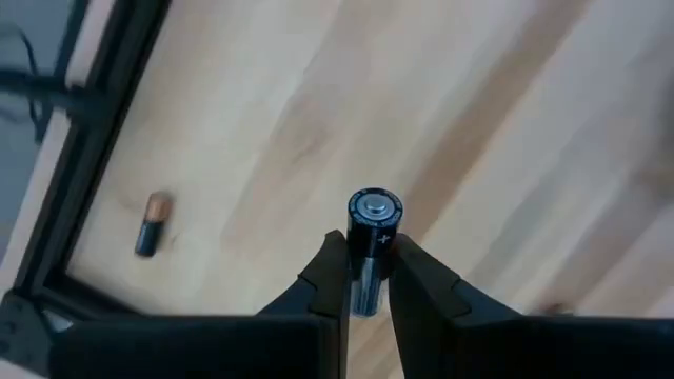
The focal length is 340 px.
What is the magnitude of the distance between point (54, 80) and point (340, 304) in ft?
0.869

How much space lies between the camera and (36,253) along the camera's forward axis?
0.262 meters

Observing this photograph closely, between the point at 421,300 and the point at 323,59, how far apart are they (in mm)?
194

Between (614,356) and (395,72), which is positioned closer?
(614,356)

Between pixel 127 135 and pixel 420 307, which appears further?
pixel 127 135

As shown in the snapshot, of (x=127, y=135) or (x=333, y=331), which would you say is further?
(x=127, y=135)

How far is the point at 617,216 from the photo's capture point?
239 mm

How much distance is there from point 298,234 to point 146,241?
11.8 cm

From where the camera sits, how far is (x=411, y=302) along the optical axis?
77mm

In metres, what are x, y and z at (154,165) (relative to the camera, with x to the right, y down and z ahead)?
(-0.138, -0.022, 0.252)

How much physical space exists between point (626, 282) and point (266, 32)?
12.38 inches

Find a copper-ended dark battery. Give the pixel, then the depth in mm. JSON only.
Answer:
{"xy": [153, 222], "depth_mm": 260}

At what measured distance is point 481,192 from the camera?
241 mm

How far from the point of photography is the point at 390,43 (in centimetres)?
22.1

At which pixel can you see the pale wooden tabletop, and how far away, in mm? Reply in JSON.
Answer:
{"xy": [475, 125], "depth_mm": 230}

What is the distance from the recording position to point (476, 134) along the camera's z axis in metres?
0.232

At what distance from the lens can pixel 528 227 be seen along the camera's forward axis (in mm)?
246

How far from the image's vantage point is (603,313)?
0.848 ft

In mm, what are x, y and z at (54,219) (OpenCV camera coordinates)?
(-216, 18, 256)

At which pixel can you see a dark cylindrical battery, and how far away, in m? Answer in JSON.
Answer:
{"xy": [371, 234], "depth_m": 0.087}
